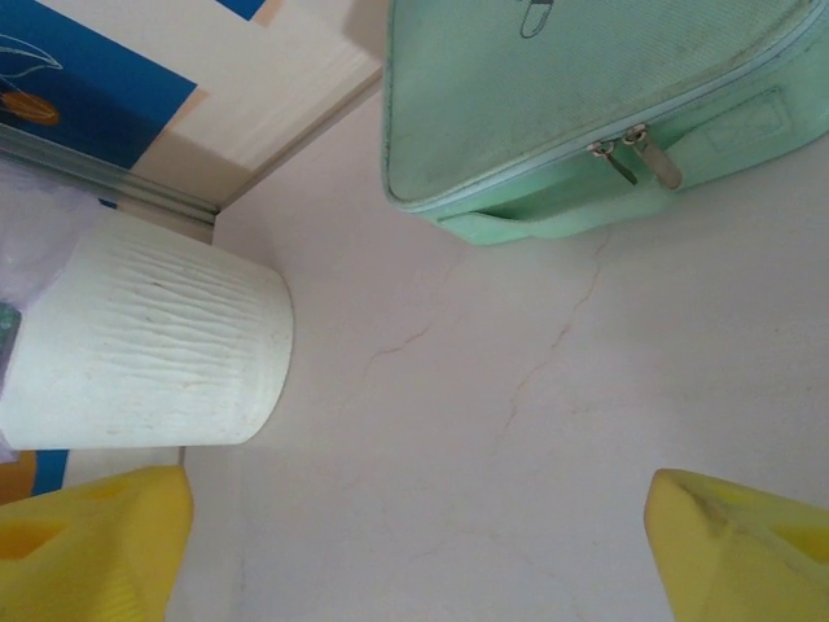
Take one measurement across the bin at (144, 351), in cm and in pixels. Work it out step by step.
True size ≈ 22.1 cm
Edge pixels: (147, 223), (147, 447)
Size in the image = 447 - 223 = 224 px
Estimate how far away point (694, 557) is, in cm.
8.0
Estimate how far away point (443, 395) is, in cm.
38.7
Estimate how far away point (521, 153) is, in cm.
26.6
